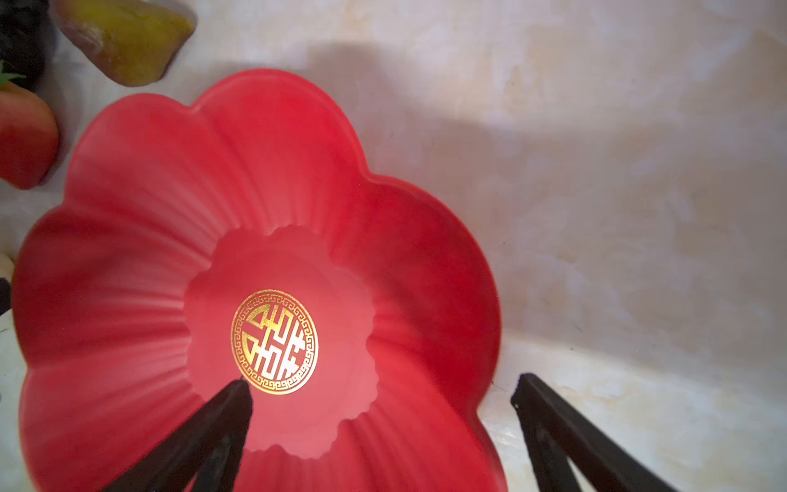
gripper-frame in-plane gripper move to the pear at column 129, row 36 (centimetres; positive means right and down): (-15.4, -11.4)
the red fruit bowl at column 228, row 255 left or right of hand: left
axial distance tip to the red fruit bowl (centimetres): 9.0
the pear at column 129, row 36 depth estimate (centimetres): 16.5
